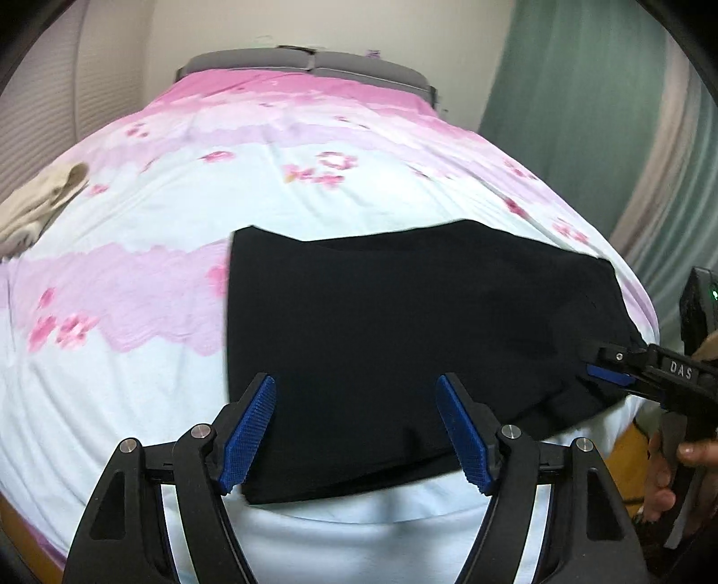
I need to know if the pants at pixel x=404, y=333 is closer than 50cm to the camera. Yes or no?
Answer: Yes.
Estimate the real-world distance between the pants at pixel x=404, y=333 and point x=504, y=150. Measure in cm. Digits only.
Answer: 225.3
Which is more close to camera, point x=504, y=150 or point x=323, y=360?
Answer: point x=323, y=360
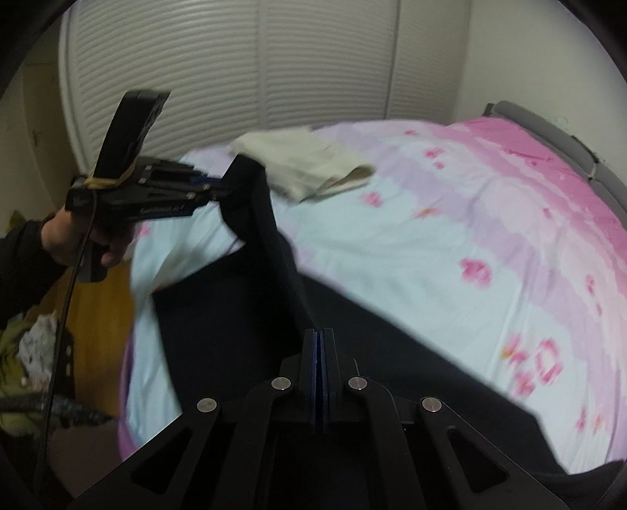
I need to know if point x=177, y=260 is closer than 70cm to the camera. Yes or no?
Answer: Yes.
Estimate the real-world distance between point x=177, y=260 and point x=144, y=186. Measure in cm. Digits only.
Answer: 19.3
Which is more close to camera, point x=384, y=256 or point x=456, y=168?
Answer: point x=384, y=256
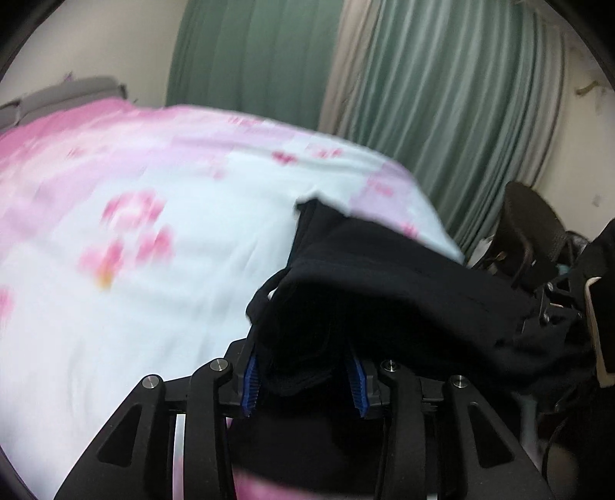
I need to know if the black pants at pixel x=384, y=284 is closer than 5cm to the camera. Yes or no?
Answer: No.
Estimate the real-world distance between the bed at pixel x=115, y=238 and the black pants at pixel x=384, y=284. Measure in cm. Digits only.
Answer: 22.2
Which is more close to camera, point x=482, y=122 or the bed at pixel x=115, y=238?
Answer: bed at pixel x=115, y=238
